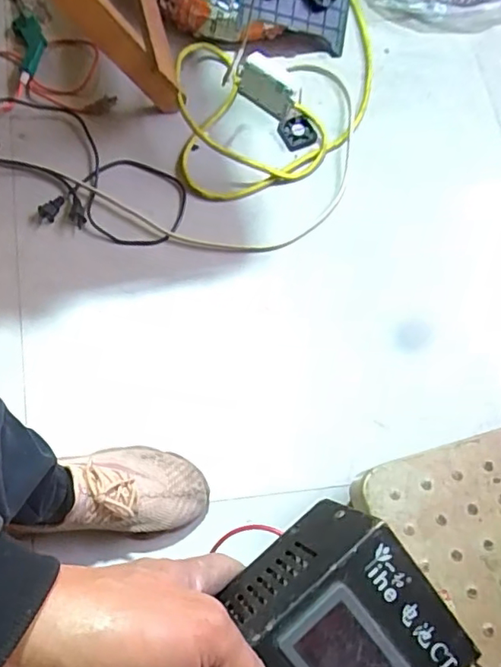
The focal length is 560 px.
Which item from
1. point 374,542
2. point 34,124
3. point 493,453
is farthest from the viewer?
point 34,124

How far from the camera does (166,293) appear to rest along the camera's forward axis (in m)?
0.837

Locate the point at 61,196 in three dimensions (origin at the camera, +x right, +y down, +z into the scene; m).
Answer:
(-0.294, -0.206, 0.864)

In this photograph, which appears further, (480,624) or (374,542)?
(480,624)

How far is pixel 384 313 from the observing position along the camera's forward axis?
0.869 metres

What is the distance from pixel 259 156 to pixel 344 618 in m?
0.815

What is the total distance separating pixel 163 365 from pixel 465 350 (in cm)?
44.0

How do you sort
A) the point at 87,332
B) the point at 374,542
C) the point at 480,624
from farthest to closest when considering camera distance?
the point at 87,332 → the point at 480,624 → the point at 374,542

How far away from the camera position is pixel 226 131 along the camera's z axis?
1002mm

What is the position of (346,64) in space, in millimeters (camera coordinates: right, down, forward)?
(150, -442, 1047)

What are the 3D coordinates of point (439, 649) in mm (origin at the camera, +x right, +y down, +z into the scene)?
(94, 159, 272)

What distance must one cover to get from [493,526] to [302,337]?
0.354m

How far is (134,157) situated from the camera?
0.923 meters

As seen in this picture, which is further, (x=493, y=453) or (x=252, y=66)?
(x=252, y=66)

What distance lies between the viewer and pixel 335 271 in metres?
0.888

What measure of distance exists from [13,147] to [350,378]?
2.073 feet

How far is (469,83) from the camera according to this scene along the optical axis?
3.393 feet

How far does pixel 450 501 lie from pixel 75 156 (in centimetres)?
73.1

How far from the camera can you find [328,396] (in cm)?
82.3

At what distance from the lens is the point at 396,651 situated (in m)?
0.262

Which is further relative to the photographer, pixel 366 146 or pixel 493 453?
pixel 366 146

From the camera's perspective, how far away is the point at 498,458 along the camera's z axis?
68.6cm

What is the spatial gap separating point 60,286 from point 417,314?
0.529 metres
